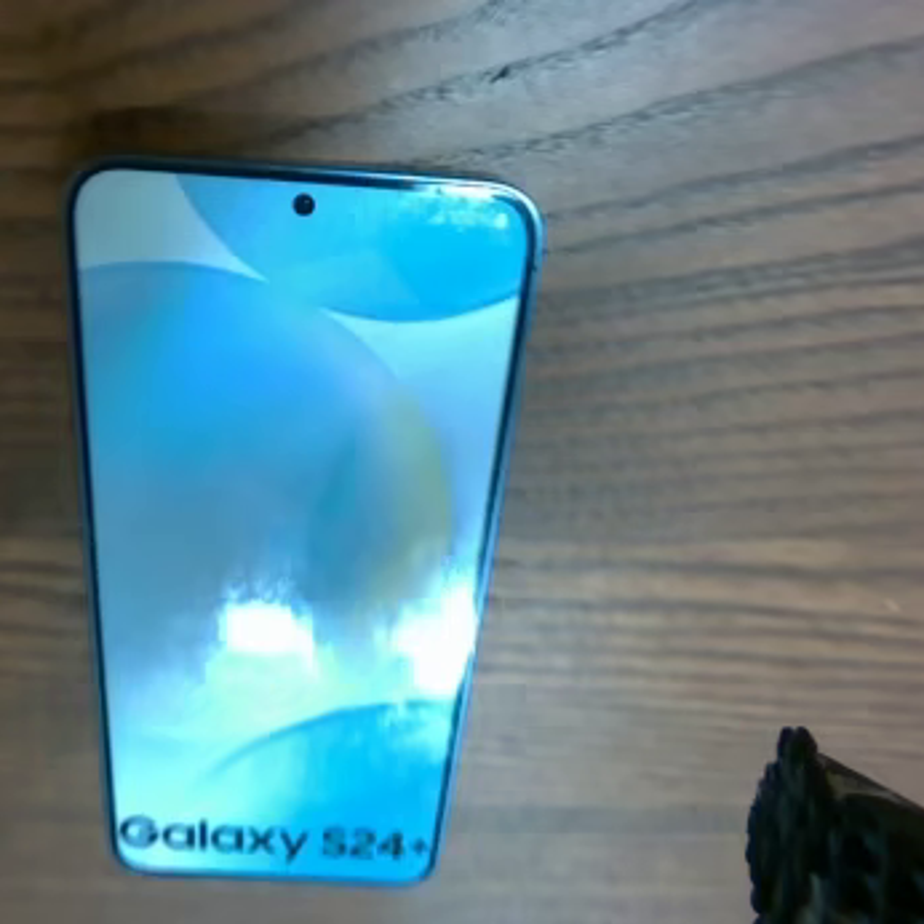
Gripper-view vertical move to the phone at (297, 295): up
sideways move to the phone: left: 0.4 inches
end effector to the phone axial: 2.7 inches
